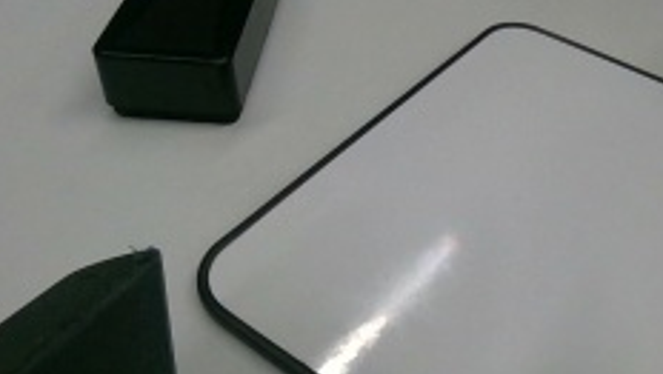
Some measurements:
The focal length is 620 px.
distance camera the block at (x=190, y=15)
approximately 25.1 cm
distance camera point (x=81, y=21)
approximately 30.3 cm
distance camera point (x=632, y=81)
approximately 26.4 cm
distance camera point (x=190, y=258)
approximately 20.1 cm
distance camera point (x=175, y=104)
approximately 24.4 cm
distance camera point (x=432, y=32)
approximately 29.7 cm
